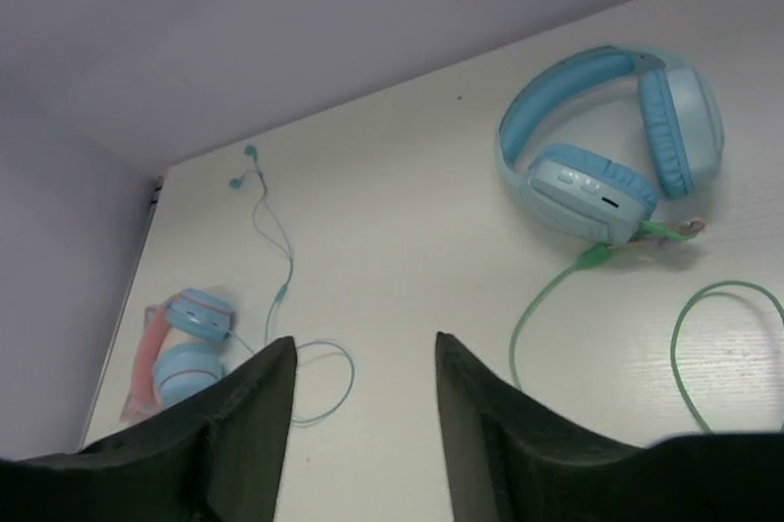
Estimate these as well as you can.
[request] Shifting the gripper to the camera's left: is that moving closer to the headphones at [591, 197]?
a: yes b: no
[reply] b: no
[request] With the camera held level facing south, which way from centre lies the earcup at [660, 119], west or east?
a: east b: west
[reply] b: west
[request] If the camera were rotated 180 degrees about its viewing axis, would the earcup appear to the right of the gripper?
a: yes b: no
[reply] b: no
